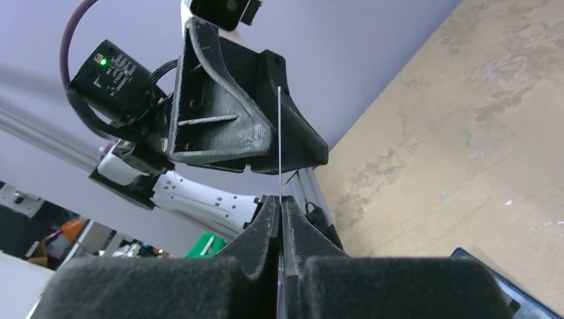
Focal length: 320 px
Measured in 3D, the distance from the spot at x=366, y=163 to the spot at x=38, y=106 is 0.746 m.
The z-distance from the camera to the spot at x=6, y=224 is 1.069 m.
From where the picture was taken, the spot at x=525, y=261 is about 0.301 m away.
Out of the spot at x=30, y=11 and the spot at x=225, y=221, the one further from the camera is the spot at x=30, y=11.
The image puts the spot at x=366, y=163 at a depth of 0.609 m.
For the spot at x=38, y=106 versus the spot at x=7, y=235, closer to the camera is the spot at x=38, y=106.
